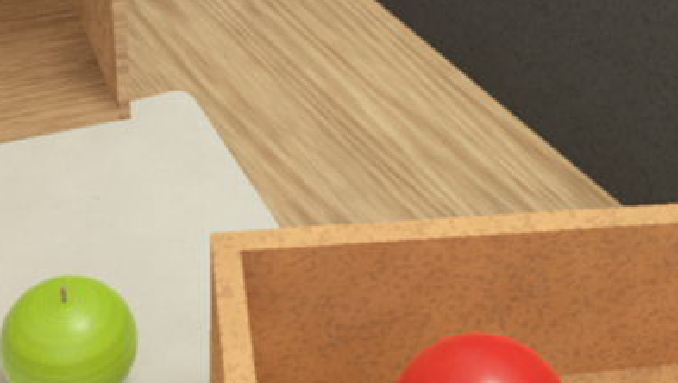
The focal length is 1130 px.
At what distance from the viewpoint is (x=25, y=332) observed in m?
0.551

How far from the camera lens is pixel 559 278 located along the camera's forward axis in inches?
22.24

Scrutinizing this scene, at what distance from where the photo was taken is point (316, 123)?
771 millimetres

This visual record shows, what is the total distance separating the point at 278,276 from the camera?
20.89 inches

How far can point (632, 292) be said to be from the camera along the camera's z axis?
58.2 cm

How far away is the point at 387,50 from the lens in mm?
838

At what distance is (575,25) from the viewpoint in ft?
3.214
